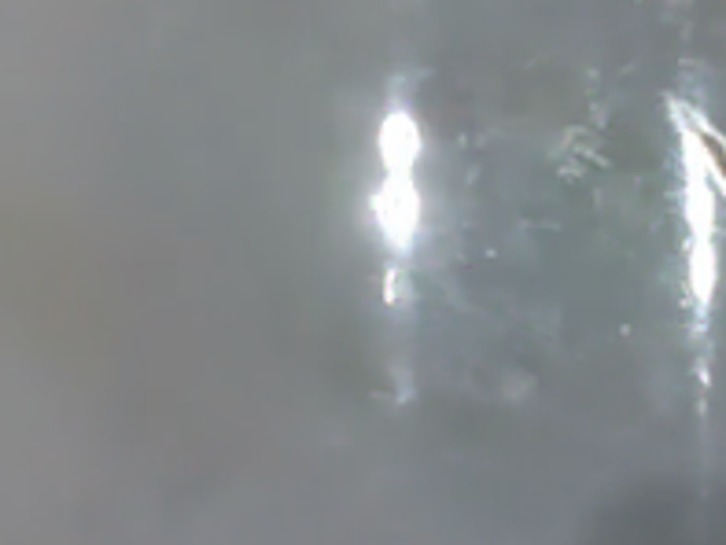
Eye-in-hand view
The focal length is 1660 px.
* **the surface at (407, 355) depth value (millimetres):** 215
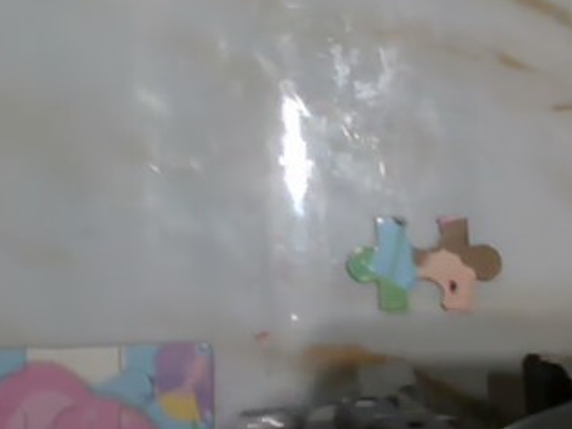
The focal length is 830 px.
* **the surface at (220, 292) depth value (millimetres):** 281
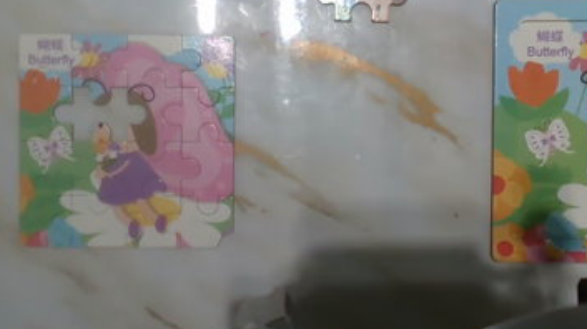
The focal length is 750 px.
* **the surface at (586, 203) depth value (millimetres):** 426
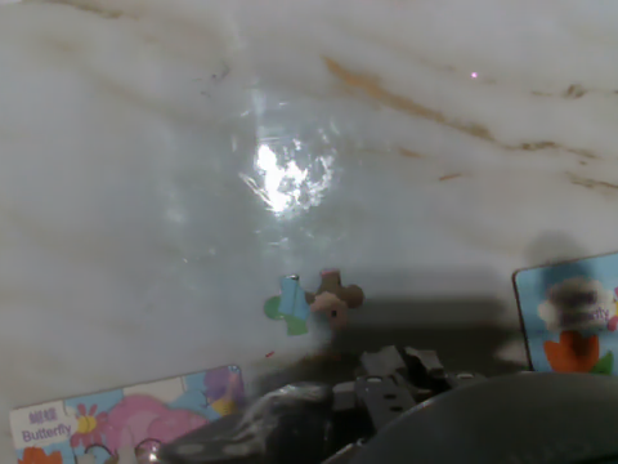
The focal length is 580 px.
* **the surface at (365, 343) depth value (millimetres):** 302
